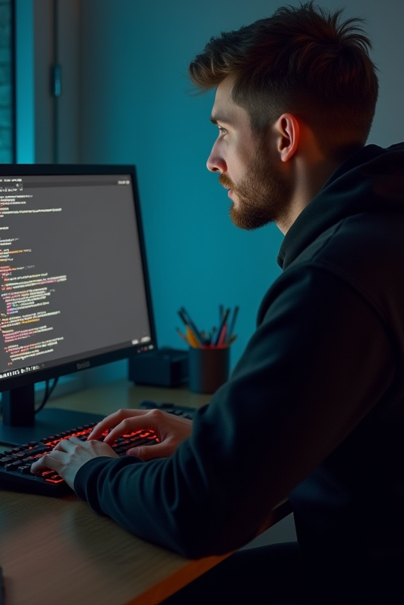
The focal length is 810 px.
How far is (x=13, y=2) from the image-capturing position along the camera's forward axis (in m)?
2.06

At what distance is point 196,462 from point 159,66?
1472mm

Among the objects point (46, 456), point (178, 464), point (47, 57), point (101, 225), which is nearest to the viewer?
point (178, 464)

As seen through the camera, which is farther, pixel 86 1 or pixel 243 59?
pixel 86 1

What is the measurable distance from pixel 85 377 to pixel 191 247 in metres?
0.47

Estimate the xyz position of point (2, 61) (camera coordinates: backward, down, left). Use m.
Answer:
(-2.07, -0.62, 0.51)

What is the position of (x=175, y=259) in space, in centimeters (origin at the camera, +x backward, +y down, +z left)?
(-223, -12, 7)

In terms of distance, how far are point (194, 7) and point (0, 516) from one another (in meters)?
1.46

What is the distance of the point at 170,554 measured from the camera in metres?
1.03

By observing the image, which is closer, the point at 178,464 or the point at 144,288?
the point at 178,464

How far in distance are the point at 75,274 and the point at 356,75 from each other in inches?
26.6

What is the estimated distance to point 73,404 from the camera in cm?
184

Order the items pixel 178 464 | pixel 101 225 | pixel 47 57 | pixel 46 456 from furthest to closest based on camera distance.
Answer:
pixel 47 57 > pixel 101 225 > pixel 46 456 > pixel 178 464

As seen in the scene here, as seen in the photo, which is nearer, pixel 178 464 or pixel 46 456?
pixel 178 464

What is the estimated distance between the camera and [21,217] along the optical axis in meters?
1.51

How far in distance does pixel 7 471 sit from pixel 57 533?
0.20 m

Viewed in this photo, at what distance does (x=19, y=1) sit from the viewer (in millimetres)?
2052

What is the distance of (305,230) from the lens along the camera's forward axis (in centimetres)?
117

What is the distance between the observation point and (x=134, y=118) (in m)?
2.23

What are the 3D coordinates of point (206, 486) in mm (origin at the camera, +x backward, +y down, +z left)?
(-940, 213, -6)

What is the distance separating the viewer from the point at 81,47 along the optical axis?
2.25 metres

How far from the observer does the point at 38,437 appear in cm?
151

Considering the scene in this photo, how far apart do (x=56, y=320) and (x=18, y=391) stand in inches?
6.3
